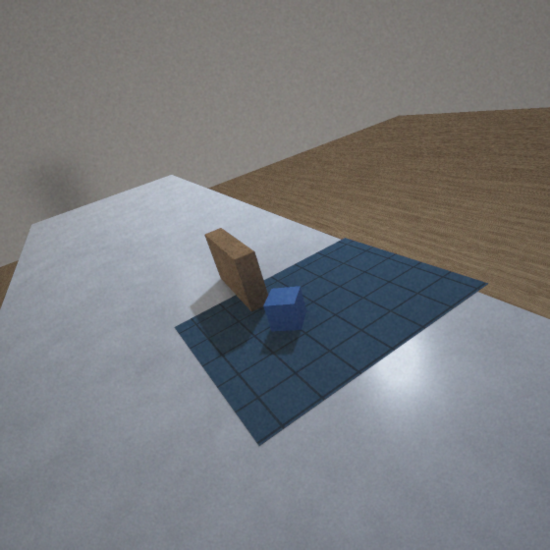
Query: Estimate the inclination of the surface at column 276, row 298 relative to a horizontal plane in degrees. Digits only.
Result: 0
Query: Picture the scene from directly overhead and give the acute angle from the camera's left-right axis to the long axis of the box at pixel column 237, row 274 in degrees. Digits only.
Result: 64
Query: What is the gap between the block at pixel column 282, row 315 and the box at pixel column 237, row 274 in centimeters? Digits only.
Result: 3.1
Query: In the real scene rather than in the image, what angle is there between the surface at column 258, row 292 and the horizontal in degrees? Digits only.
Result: 90
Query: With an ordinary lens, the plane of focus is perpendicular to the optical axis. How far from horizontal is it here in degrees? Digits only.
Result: 63
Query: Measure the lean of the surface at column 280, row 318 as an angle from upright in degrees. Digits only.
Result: 0
